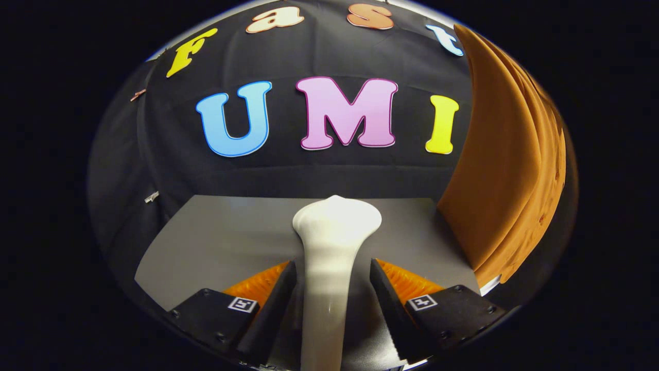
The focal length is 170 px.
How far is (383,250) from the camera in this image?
7.43 inches

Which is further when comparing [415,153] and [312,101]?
[415,153]

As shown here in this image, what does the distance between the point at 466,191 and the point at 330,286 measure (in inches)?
7.51

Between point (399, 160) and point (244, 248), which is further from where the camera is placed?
point (399, 160)

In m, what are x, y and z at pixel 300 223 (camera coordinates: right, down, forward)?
(-0.041, 0.045, 0.205)

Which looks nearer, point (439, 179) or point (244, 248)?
point (244, 248)

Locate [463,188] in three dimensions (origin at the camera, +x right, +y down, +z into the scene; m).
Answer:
(0.159, -0.006, 0.161)

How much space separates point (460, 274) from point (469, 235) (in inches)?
2.27

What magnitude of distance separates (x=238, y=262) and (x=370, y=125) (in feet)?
2.02

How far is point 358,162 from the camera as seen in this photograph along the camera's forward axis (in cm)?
66.2

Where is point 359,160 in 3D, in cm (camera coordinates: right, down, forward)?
(10.5, -14.5, 65.6)

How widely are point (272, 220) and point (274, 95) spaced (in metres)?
0.50

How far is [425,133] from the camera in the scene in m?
0.61

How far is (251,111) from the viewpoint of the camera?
1.598 ft

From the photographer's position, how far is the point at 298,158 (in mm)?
626

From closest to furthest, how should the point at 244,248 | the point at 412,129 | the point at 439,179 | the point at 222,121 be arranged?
the point at 244,248 → the point at 222,121 → the point at 412,129 → the point at 439,179

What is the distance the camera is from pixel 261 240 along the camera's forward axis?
0.683 ft

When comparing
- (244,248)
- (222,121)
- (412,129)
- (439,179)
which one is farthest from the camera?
(439,179)

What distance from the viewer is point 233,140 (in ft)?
1.77

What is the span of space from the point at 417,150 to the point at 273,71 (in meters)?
0.68

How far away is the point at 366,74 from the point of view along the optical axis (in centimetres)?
45.5

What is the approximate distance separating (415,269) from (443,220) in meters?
0.11

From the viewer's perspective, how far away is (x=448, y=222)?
201 millimetres
